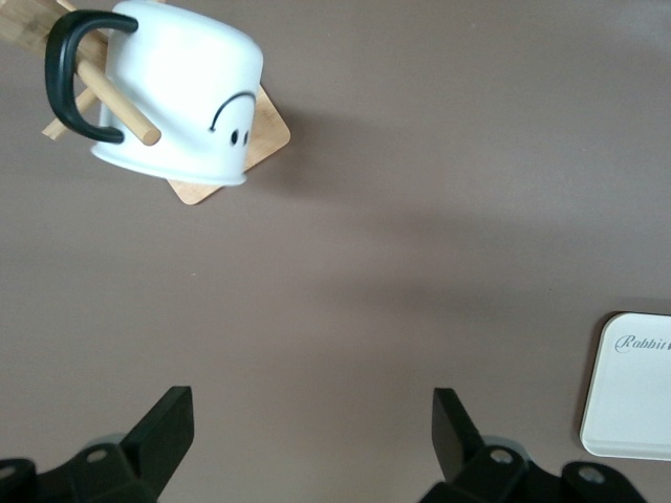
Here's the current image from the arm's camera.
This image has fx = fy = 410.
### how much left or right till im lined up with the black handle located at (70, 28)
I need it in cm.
It comes to 11.4 cm left.

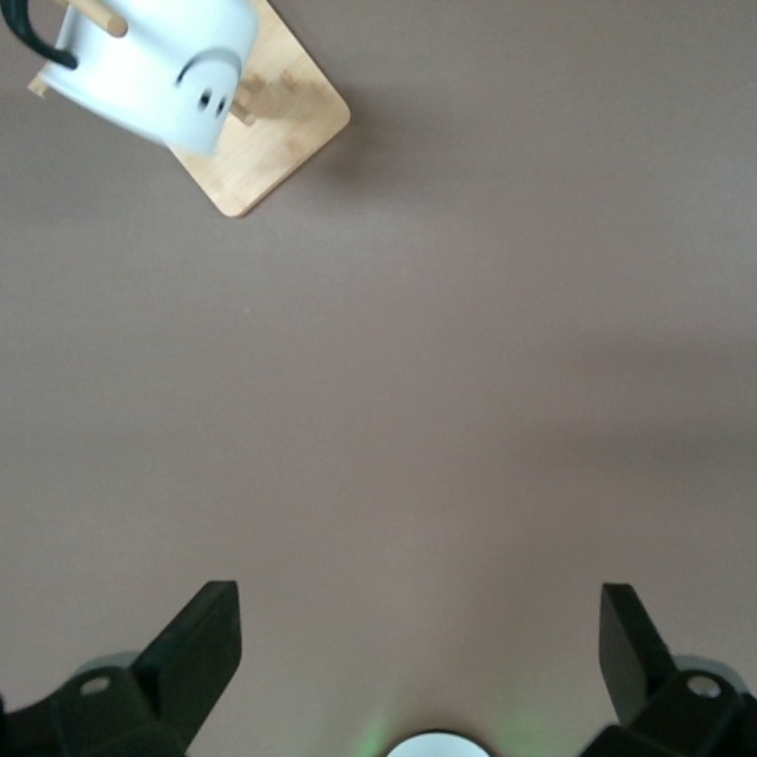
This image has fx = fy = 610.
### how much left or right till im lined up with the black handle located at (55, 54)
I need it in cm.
It comes to 18.0 cm left.

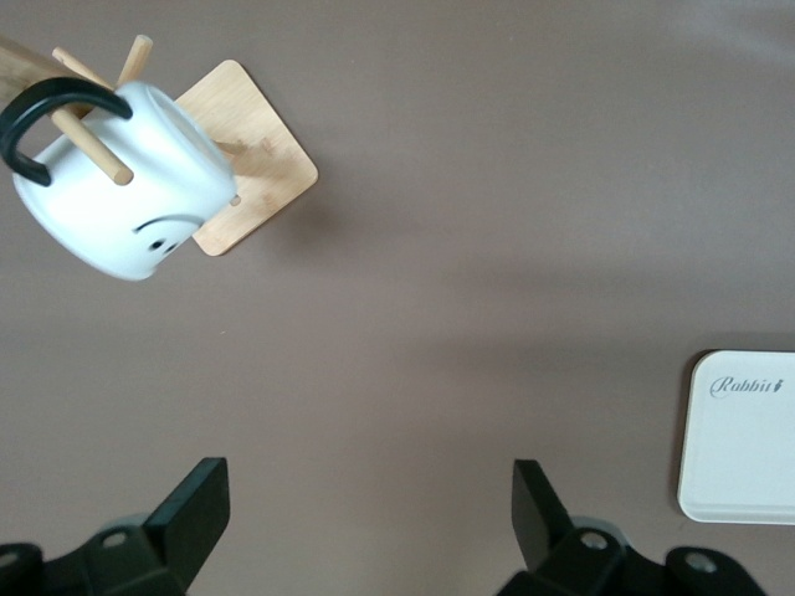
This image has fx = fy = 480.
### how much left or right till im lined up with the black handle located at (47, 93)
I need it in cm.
It comes to 15.8 cm left.

